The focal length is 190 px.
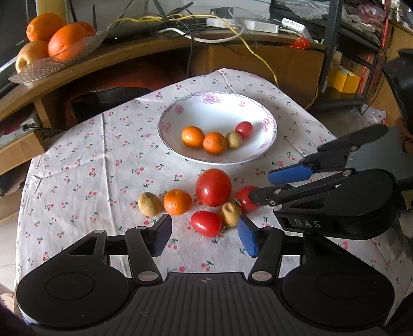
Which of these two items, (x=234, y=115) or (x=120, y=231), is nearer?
(x=120, y=231)

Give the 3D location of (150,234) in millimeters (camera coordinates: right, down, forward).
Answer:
(-31, 34, 102)

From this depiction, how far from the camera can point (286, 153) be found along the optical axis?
0.284 metres

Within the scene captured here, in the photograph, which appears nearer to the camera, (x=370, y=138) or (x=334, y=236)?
(x=334, y=236)

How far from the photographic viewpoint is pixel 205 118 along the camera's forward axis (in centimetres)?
33.0

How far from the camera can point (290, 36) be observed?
0.476m

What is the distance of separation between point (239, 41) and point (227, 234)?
0.434m

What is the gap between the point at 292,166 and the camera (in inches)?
7.31

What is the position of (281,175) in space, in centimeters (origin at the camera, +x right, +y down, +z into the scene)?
(8.2, 0.1, 19.9)

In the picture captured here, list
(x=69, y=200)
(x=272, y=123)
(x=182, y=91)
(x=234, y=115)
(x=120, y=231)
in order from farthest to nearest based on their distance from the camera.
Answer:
(x=182, y=91) > (x=234, y=115) > (x=272, y=123) > (x=69, y=200) > (x=120, y=231)

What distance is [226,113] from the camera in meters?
0.337

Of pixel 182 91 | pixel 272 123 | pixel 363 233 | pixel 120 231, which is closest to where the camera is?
pixel 363 233

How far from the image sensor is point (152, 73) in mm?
425

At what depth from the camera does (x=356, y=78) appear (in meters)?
0.748

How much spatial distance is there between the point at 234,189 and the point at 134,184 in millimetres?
135

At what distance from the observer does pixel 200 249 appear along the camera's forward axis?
0.197 metres

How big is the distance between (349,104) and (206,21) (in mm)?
864

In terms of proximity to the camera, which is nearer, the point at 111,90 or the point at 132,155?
the point at 132,155

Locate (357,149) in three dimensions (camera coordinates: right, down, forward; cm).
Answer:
(12.5, -2.0, 12.4)

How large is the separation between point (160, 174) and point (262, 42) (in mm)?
445

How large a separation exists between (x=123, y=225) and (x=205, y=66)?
16.54 inches

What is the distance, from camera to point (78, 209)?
22.2cm

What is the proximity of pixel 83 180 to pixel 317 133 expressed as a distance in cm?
41.2
